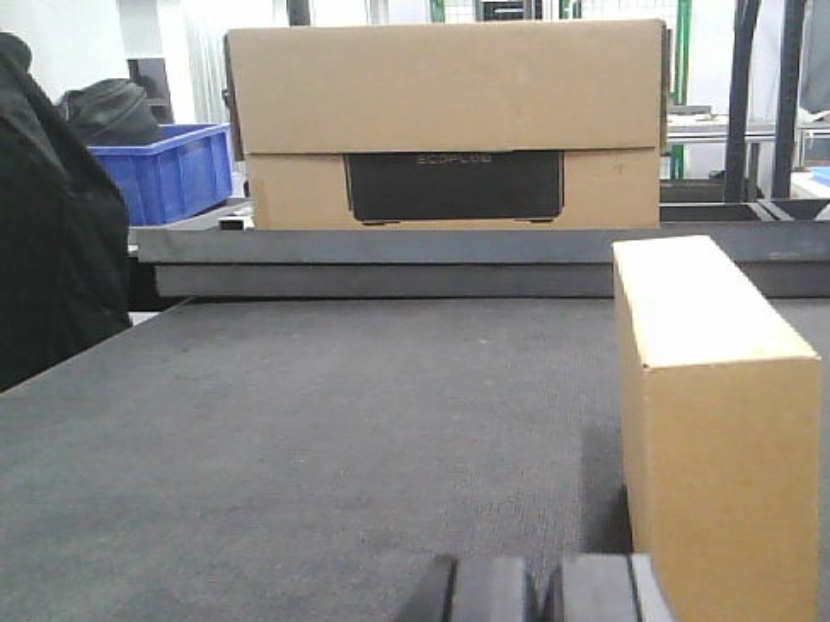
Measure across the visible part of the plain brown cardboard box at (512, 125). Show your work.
Real span ≈ 46.3 cm
Edge pixels: (242, 130), (661, 123)
Span in the image = √((661 - 242)² + (130 - 123)²) = 419 px
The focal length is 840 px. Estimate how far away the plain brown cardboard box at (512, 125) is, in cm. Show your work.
Distance from the camera = focal length × real span / span in the image = 840 × 46.3 / 419 = 92.8 cm
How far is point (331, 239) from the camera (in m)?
0.96
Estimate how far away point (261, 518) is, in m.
0.49
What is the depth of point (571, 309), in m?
0.90
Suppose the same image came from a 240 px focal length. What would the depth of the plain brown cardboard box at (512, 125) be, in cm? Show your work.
Distance from the camera = focal length × real span / span in the image = 240 × 46.3 / 419 = 26.5 cm
